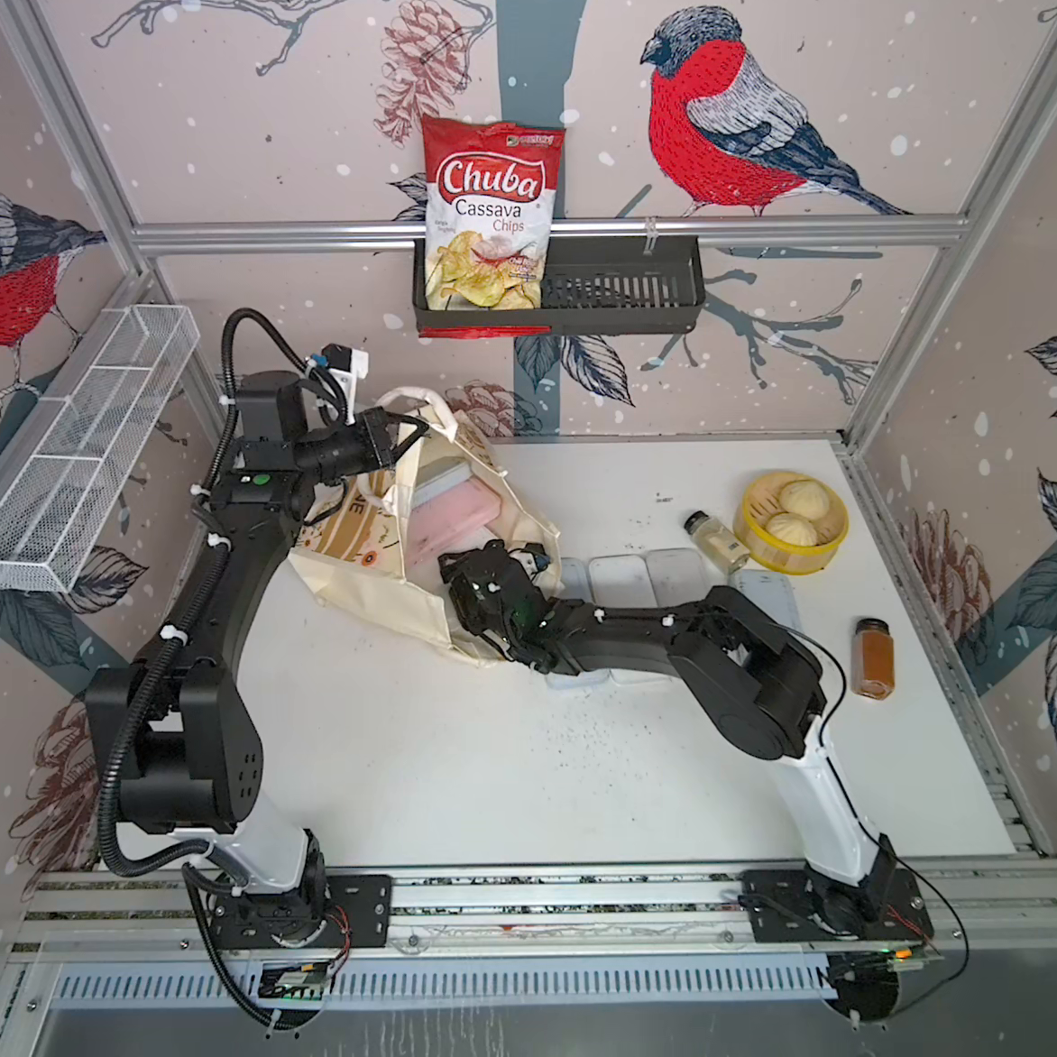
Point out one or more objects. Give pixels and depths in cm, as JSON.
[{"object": "white pencil case in bag", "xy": [467, 787], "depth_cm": 81.2}, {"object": "glass spice jar black lid", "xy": [714, 540], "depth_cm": 104.1}, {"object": "white wire mesh shelf", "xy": [127, 390], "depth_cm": 87.4}]
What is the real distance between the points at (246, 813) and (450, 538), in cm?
52.6
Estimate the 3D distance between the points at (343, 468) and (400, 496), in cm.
8.4
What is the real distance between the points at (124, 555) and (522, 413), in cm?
69.7
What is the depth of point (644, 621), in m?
0.63
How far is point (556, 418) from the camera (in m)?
1.25
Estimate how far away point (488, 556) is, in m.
0.78
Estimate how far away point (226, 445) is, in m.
0.65
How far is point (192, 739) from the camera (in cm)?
44.6
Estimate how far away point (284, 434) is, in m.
0.65
